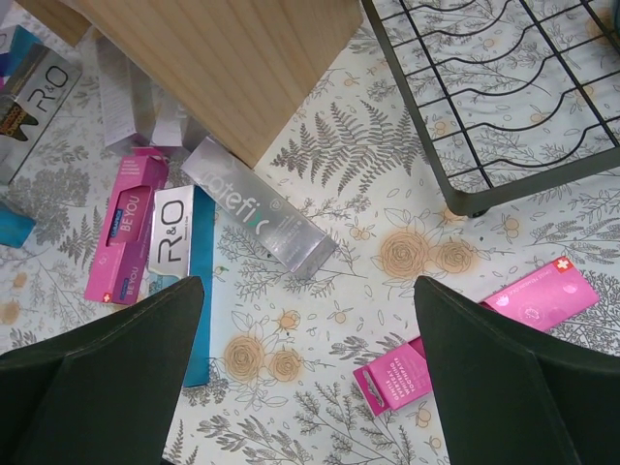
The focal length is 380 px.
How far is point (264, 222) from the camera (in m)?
0.332
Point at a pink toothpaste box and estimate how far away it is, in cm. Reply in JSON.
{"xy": [552, 294], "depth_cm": 25.5}
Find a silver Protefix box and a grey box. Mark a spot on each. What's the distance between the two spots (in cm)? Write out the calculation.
Silver Protefix box: pixel (262, 210), depth: about 33.7 cm
Grey box: pixel (126, 91), depth: about 43.3 cm
Offset in the image plane: about 22.2 cm
Depth offset = 43.3 - 33.7 = 9.6 cm
Total distance = sqrt(offset in the image plane^2 + depth offset^2) = sqrt(22.2^2 + 9.6^2) = 24.2 cm
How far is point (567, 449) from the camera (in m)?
0.064
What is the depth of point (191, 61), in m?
0.273
